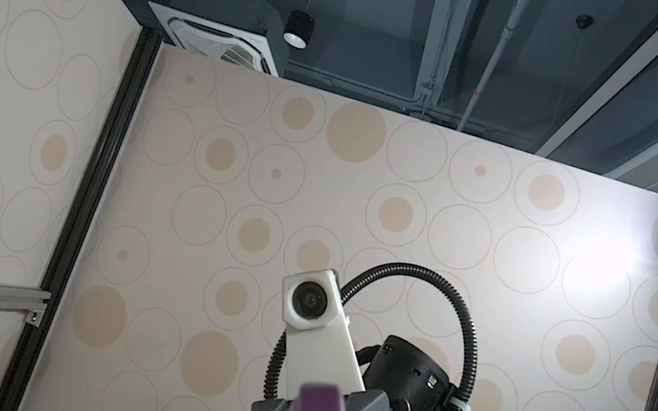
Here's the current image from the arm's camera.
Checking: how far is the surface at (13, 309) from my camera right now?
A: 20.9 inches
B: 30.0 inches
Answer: B
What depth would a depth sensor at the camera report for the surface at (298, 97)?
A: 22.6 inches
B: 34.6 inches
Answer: B
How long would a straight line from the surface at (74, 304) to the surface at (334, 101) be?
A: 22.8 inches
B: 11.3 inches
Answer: A
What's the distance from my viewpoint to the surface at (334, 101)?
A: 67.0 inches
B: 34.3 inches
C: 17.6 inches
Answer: B
